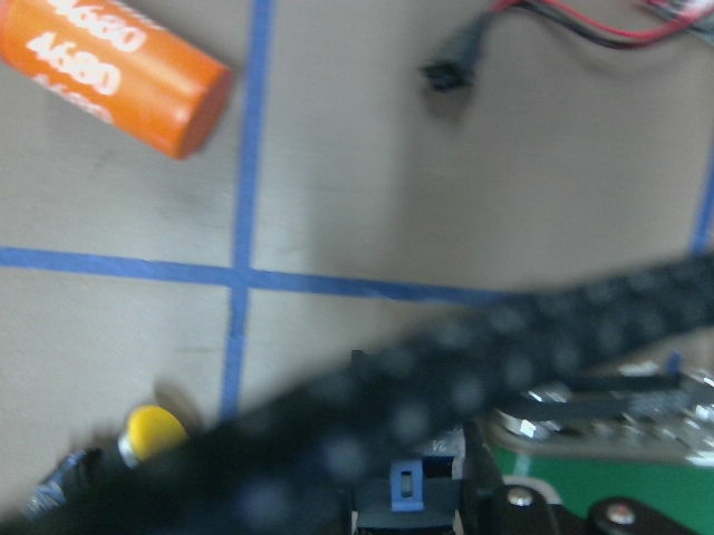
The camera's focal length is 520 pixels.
Q: camera to the spot at <668, 368> distance pls
I need it in millimeters. Answer in a sentence.
A: The depth is 287 millimetres.
Q: Of the spot at <290, 225> and the spot at <450, 354>, which sits deeper in the scene? Tell me briefly.
A: Farther: the spot at <290, 225>
Q: Camera-to-spot at <360, 214> range (millimeters)? Tell me briefly.
A: Close to 261 millimetres.
